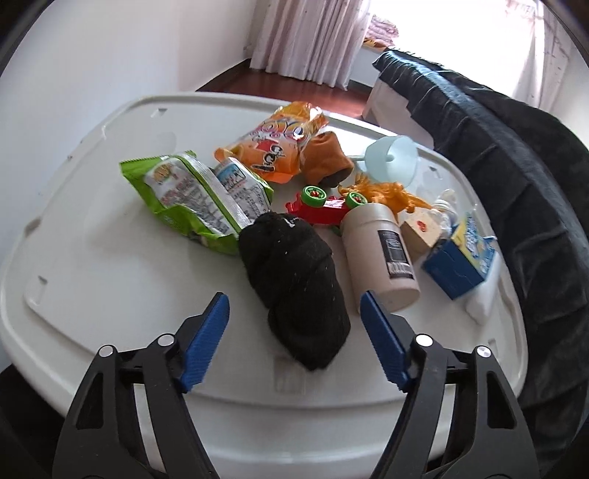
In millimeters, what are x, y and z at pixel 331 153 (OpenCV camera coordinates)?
(31, -76, 190)

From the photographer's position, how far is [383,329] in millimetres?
83

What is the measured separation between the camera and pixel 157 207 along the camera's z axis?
0.500ft

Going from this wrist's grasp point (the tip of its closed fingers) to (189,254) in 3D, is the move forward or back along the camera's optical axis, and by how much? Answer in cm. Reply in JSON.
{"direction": "forward", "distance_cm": 2.5}

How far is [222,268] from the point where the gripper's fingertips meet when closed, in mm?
59

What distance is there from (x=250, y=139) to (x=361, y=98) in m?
1.819

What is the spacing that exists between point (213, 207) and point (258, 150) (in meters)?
0.078

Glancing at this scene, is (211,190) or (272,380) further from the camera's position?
(211,190)

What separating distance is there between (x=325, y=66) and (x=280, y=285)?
6.121ft

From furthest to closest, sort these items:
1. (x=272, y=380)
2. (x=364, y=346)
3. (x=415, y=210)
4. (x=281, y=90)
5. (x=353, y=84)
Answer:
(x=353, y=84) > (x=281, y=90) > (x=415, y=210) > (x=364, y=346) > (x=272, y=380)

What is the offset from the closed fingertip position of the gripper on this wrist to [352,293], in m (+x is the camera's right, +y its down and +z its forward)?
(0.043, 0.006, 0.037)

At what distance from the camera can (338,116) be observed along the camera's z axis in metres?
0.330

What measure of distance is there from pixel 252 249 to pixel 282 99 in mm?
1383

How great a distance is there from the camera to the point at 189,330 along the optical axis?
0.076 meters

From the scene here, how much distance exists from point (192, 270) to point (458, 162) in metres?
0.544

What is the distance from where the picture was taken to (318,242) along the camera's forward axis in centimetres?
13.0

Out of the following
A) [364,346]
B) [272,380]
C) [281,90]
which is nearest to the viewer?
[272,380]

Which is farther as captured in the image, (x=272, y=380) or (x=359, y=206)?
(x=359, y=206)

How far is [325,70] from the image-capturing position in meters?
1.416

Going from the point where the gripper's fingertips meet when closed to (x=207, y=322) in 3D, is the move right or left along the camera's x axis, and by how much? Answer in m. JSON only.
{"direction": "left", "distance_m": 0.036}

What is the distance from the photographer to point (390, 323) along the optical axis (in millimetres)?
82

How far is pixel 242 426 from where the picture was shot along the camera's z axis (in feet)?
0.320

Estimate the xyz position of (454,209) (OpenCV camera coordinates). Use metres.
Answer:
(0.193, -0.037, 0.227)

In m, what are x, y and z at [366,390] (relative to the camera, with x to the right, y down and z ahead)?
(0.048, 0.102, 0.123)

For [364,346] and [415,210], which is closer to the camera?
[364,346]

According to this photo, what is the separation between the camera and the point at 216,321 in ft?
0.298

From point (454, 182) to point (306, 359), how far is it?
0.390m
